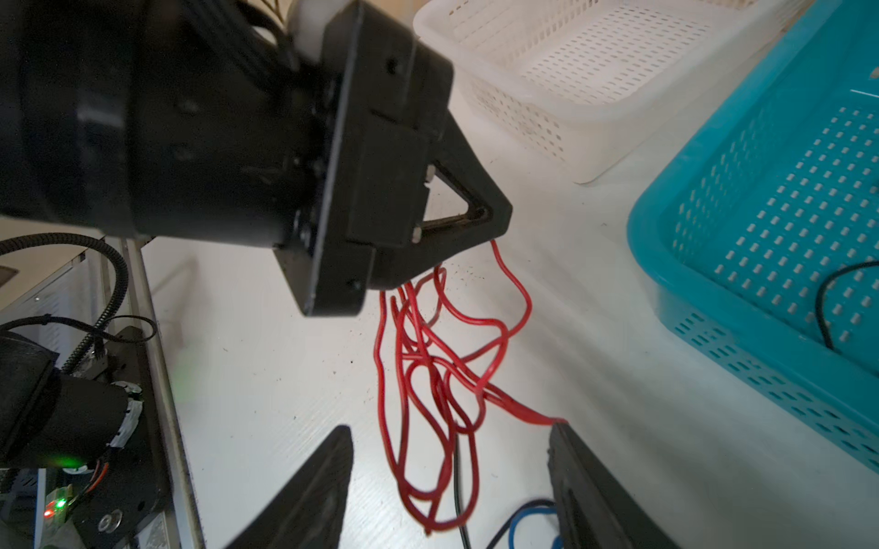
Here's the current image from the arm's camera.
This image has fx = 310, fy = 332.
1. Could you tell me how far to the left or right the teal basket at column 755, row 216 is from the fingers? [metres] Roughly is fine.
0.24 m right or so.
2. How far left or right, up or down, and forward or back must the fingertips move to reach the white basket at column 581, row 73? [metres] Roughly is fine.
Roughly 0.16 m right, 0.12 m up and 0.37 m forward.
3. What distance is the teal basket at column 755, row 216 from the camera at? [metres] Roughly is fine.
About 0.24 m.
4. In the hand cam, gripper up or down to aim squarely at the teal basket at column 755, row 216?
Go up.
